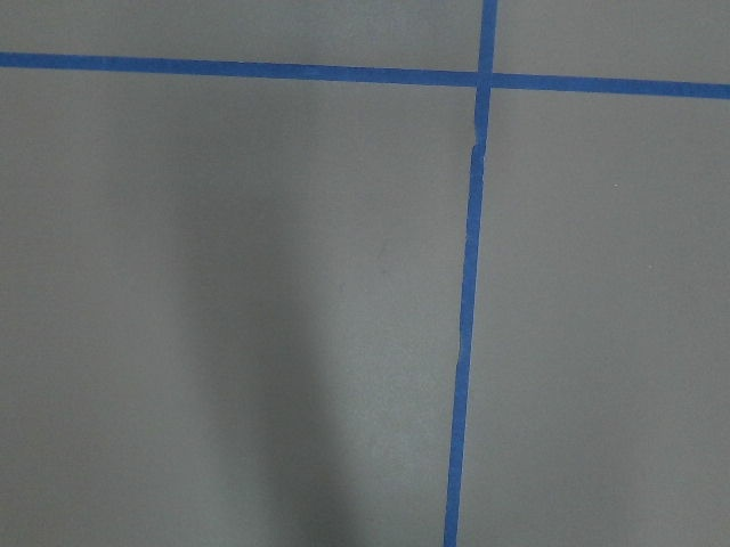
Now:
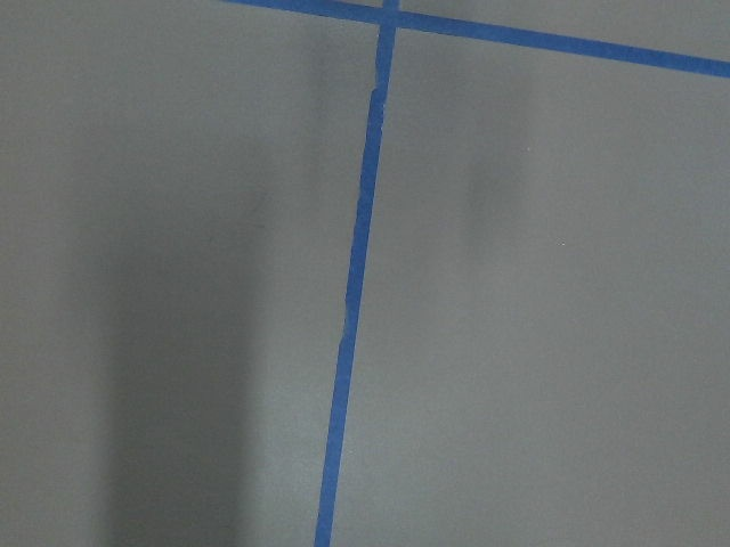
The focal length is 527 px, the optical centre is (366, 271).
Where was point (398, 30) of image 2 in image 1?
[492, 89]
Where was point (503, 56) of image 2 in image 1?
[589, 103]
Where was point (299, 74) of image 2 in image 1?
[408, 138]
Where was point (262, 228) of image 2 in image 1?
[385, 272]
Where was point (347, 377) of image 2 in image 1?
[464, 392]
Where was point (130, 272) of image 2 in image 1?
[279, 317]
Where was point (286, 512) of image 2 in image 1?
[420, 504]
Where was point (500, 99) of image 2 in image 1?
[587, 142]
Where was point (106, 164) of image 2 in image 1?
[252, 229]
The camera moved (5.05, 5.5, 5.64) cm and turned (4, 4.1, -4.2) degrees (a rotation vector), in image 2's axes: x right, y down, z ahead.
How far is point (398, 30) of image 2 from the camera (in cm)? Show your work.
In image 1: (492, 89)
Lens distortion: small
Corrected for the turn = (492, 89) rotated by (-4, -4.1, 4.2) degrees = (462, 140)
Disparity in y = 140 - 30 = 110 px
Pixels from centre = 140 - 271 = -131 px
Depth = (focal length * move down - pixels from centre * move ahead) / disparity = (527 * 5.5 - (-131) * 5.64) / 110 = (2898.5 - (-738.84)) / 110 = 3637.34 / 110 = 33.1 cm
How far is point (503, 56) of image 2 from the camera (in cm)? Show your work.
In image 1: (589, 103)
Lens distortion: small
Corrected for the turn = (589, 103) rotated by (-4, -4.1, 4.2) degrees = (552, 161)
Disparity in y = 161 - 56 = 105 px
Pixels from centre = 161 - 271 = -110 px
Depth = (focal length * move down - pixels from centre * move ahead) / disparity = (527 * 5.5 - (-110) * 5.64) / 105 = (2898.5 - (-620.4)) / 105 = 3518.9 / 105 = 33.5 cm
